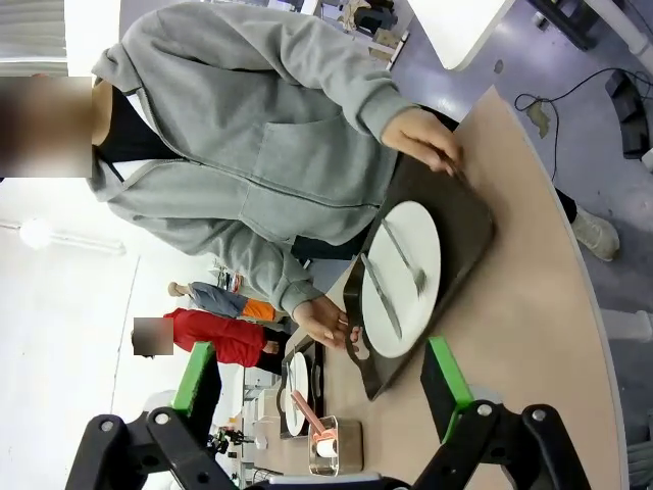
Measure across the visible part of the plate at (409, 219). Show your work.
Actual size ≈ 24.4 cm
Opposite edges: (388, 357), (415, 202)
Apparent size = √((415 - 388)² + (357 - 202)²) = 157 px
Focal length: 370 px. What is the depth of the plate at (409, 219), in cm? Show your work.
Distance = focal length × actual size / apparent size = 370 × 24.4 / 157 = 57.5 cm
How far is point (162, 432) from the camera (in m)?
0.083
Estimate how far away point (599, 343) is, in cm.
25.7
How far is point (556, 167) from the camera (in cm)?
119.6
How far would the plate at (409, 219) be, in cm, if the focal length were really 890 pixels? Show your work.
Distance = focal length × actual size / apparent size = 890 × 24.4 / 157 = 138.3 cm
